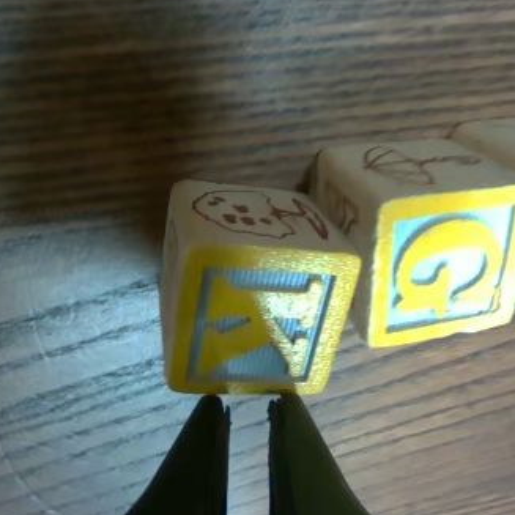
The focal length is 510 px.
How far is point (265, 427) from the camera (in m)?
0.140
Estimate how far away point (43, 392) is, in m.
0.121
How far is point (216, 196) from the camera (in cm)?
9.9
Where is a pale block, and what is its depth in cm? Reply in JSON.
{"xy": [260, 260], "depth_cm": 8.2}
